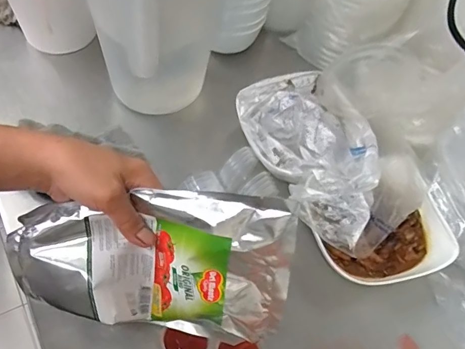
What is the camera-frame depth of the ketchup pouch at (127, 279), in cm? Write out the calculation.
Edge pixels: (7, 239), (289, 274)
True size parallel to the image plane ≈ 24.4 cm
Size in pixels = √((289 − 7)² + (274 − 239)²) = 284 px
Focal length ≈ 400 px
Depth = focal length × true size / size in pixels = 400 × 24.4 / 284 = 34.4 cm
